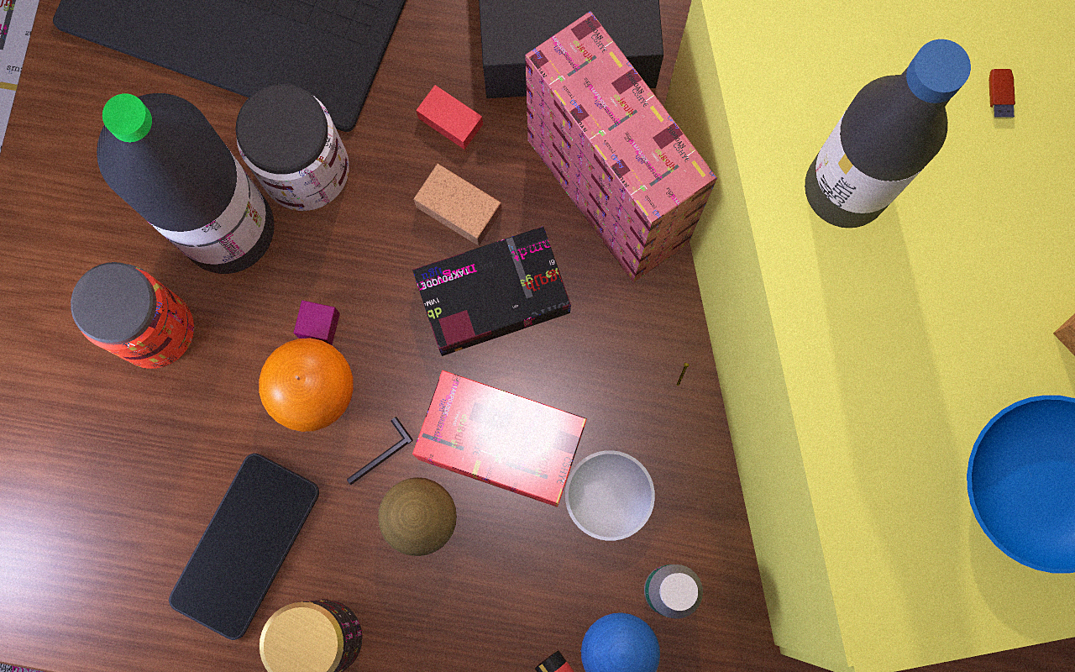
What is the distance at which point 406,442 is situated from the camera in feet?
3.970

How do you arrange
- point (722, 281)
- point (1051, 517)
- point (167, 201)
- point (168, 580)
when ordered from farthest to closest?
1. point (168, 580)
2. point (722, 281)
3. point (167, 201)
4. point (1051, 517)

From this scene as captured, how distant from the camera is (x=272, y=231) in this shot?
1.244 m

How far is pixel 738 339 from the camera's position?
1.086 meters

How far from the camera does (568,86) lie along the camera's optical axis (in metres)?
1.049

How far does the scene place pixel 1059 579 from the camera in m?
0.910

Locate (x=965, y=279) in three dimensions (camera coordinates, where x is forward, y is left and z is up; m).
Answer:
(0.946, -0.296, 0.039)

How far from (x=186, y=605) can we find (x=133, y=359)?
0.714 feet

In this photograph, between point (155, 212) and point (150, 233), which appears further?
point (150, 233)

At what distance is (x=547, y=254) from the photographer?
120.3cm

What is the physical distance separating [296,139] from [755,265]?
1.346ft

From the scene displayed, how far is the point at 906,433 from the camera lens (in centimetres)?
92.7

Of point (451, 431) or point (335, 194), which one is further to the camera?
point (335, 194)

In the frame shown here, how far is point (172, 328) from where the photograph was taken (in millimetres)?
1163

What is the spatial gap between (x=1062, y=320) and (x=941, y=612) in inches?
8.61

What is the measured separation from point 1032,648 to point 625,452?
0.390m

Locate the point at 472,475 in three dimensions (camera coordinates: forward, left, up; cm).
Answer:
(115.6, 5.5, -11.8)
